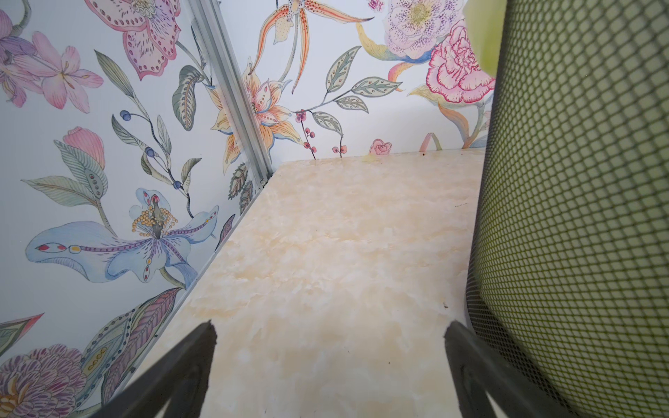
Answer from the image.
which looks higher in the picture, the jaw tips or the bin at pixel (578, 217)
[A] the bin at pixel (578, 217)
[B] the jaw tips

A

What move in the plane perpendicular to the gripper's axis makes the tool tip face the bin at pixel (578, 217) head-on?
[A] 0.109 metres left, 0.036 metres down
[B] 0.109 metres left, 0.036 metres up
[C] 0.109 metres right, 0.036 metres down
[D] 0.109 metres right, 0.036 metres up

D

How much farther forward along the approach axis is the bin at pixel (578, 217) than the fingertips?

0.027 metres

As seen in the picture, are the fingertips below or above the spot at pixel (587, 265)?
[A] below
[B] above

A

